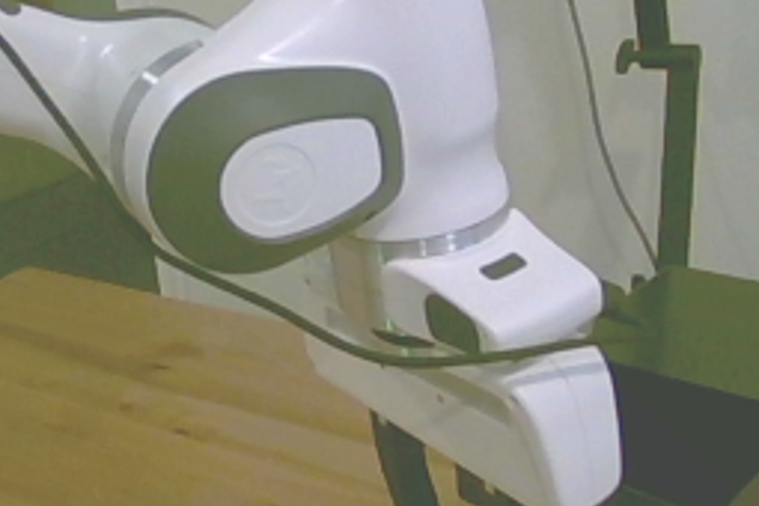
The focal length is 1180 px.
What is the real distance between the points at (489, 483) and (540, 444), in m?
0.073
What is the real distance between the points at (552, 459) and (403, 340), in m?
0.088
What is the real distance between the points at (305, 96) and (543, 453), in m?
0.182
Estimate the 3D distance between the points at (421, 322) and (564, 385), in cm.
6.5
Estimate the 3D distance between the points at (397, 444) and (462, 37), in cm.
23.9
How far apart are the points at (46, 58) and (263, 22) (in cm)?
11.9
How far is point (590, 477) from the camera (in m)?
0.496
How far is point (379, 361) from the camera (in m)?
0.594
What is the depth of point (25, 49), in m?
0.542
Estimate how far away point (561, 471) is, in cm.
48.9
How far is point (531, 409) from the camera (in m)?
0.485
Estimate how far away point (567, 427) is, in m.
0.488
